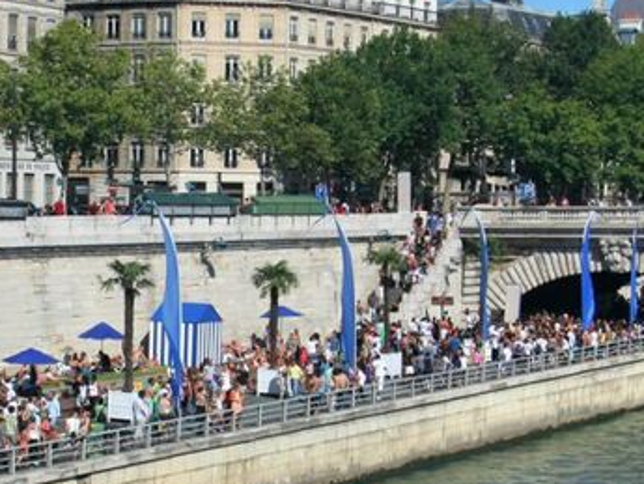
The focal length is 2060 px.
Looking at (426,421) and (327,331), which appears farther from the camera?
(327,331)

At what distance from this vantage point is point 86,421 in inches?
1804

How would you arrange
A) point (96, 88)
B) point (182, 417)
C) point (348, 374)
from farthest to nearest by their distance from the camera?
point (96, 88) → point (348, 374) → point (182, 417)

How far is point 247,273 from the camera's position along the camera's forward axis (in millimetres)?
69793

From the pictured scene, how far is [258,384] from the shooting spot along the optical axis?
54705 millimetres

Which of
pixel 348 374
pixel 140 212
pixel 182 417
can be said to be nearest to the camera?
pixel 182 417

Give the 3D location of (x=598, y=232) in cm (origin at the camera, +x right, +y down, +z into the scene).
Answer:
(1010, -34, 7501)

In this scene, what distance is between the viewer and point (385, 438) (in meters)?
54.5

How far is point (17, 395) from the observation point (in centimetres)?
5063

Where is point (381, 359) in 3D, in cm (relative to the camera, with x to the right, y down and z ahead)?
(169, 333, 5834)

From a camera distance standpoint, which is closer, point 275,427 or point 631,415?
point 275,427

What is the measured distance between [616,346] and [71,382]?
22.6m

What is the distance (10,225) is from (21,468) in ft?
58.1

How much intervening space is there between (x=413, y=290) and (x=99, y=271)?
16219 mm

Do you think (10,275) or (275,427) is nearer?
(275,427)

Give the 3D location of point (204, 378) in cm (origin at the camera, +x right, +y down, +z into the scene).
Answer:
(-300, 349, 5296)

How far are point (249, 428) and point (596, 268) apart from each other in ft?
96.0

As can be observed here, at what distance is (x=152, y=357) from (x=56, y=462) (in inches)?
675

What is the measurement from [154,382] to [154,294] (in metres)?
12.1

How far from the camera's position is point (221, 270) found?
6865 cm

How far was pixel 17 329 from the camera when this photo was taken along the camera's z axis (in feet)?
196

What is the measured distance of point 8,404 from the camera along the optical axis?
155ft

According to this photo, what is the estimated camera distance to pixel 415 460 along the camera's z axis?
56.0m
